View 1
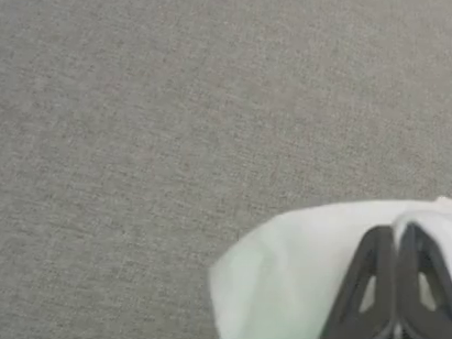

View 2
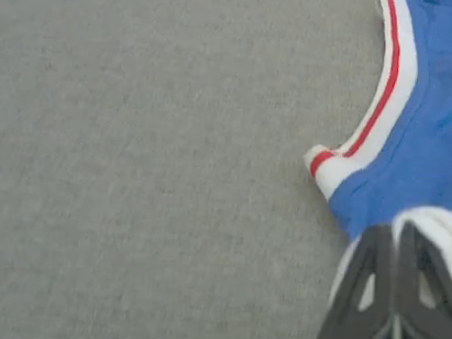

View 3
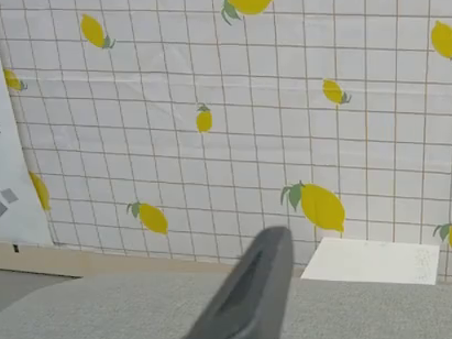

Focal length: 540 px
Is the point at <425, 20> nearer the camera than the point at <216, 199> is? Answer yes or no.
Yes
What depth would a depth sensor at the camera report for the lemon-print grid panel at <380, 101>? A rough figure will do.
34 inches
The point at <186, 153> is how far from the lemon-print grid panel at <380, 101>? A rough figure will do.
15 inches
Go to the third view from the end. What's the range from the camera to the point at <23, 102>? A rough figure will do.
10 inches
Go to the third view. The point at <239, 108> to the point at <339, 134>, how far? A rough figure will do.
7 inches
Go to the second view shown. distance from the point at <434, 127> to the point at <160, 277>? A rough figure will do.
5 inches
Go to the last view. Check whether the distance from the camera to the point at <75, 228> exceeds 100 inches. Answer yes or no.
No
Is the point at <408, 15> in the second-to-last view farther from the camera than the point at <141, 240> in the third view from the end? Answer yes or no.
Yes
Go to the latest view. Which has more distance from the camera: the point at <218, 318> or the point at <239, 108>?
The point at <239, 108>
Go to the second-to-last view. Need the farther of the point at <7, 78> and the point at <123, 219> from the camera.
The point at <7, 78>
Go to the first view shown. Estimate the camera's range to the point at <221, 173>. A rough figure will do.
9 inches
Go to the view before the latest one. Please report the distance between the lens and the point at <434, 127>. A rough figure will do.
9 inches
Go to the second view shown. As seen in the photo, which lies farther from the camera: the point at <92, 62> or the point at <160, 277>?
The point at <92, 62>
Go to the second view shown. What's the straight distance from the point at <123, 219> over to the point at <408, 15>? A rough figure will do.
8 inches
